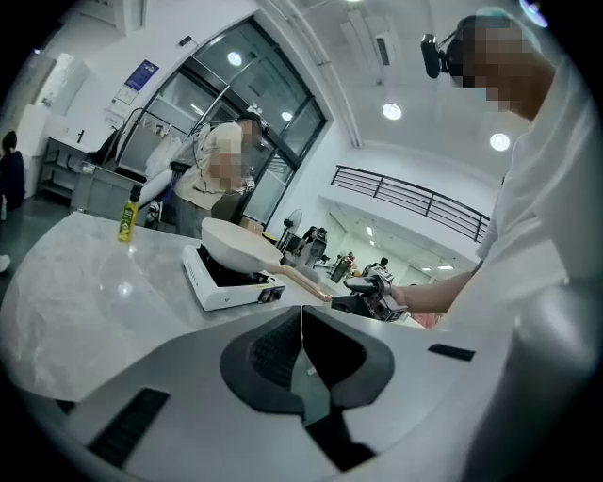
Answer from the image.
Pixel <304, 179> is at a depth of 377.1 cm.
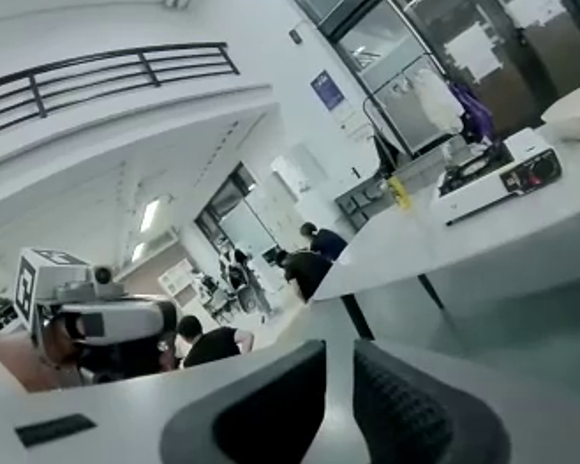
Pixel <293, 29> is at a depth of 283.9 cm.
